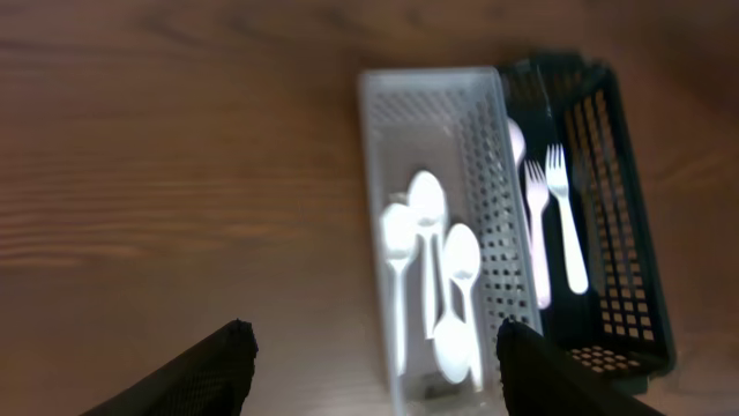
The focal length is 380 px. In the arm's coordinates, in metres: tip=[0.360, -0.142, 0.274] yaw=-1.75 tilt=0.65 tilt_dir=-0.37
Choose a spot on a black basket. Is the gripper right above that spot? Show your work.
Black basket: pixel (606, 324)
Spot straight below the gripper: (328, 294)
Gap right in the image ≈ 0.281 m
Gap up in the image ≈ -0.027 m
Image right, in the arm's axes = (cos(yaw), sin(yaw)) = (cos(-1.75), sin(-1.75)) = (-0.178, -0.984)
Image up, in the arm's axes = (-sin(yaw), cos(yaw)) = (0.984, -0.178)
Move = gap right · image right + gap up · image up = 0.281 · (-0.178, -0.984) + (-0.027) · (0.984, -0.178) = (-0.077, -0.272) m
Goal = tip + move = (0.360, -0.142) + (-0.077, -0.272) = (0.283, -0.414) m
Distance to move = √((-0.077)² + (-0.272)²) = 0.283 m
Lined up (within 0.02 m)? 0.283 ≥ 0.02, so no
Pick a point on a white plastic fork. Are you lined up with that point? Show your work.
White plastic fork: pixel (558, 183)
Spot straight below the gripper: (328, 294)
Gap right in the image ≈ 0.246 m
Gap up in the image ≈ 0.122 m
Image right, in the arm's axes = (cos(yaw), sin(yaw)) = (cos(-1.75), sin(-1.75)) = (-0.178, -0.984)
Image up, in the arm's axes = (-sin(yaw), cos(yaw)) = (0.984, -0.178)
Move = gap right · image right + gap up · image up = 0.246 · (-0.178, -0.984) + 0.122 · (0.984, -0.178) = (0.076, -0.264) m
Goal = tip + move = (0.360, -0.142) + (0.076, -0.264) = (0.436, -0.406) m
Distance to move = √(0.076² + (-0.264)²) = 0.275 m
Lined up (within 0.02 m)? 0.275 ≥ 0.02, so no
